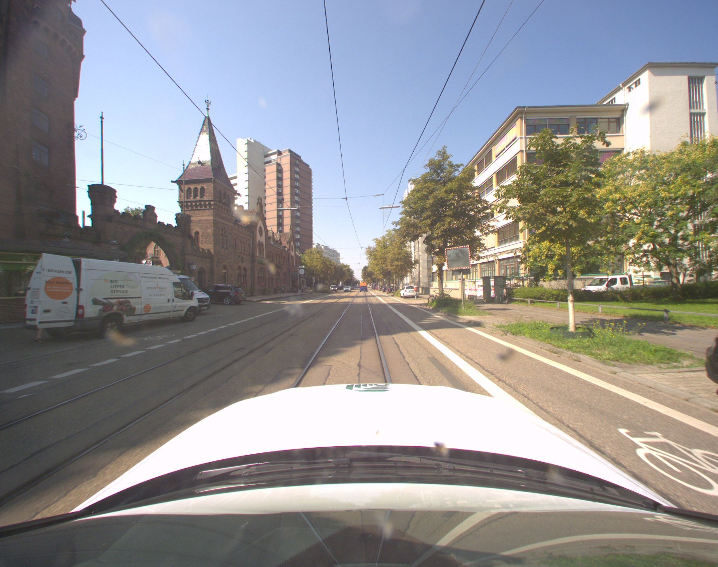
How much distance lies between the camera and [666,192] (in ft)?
41.6

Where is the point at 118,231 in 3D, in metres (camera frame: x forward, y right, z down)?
(17.85, -16.31, -3.28)

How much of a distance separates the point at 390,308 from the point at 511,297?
8.08 m

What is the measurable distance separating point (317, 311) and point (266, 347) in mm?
9302

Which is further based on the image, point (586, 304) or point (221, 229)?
point (221, 229)

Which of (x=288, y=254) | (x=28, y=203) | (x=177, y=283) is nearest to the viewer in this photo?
(x=177, y=283)

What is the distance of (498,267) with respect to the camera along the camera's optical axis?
36.6m

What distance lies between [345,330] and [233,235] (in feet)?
86.9

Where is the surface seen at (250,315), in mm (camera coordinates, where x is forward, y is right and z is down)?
(14701, -6202, 1829)

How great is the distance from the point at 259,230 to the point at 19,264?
29150 mm

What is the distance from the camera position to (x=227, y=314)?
624 inches

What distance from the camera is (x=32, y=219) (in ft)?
43.7

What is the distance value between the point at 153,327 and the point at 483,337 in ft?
41.5

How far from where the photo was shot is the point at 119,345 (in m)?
7.71

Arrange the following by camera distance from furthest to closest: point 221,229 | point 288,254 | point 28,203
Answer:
point 288,254 → point 221,229 → point 28,203

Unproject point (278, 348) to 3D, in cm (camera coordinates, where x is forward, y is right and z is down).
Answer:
(664, -211, 163)

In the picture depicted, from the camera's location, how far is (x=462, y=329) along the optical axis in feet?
29.5

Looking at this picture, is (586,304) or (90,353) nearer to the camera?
(90,353)

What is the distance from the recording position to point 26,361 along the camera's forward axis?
6.25 metres

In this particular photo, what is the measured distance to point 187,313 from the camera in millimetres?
12657

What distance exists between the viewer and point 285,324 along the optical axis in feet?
36.3

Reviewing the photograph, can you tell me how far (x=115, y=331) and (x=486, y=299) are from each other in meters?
20.9
